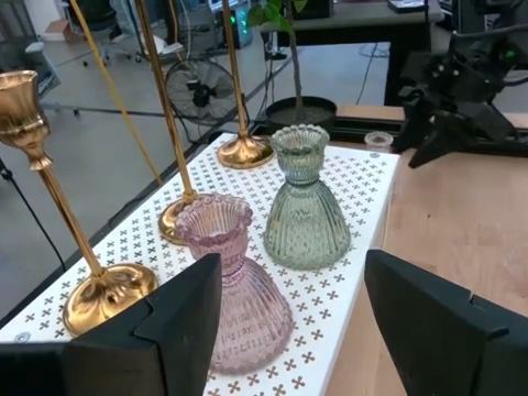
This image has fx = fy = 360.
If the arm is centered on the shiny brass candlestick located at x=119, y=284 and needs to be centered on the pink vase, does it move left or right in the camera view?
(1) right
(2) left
1

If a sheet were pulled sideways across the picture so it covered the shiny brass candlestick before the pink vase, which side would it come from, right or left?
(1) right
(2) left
2

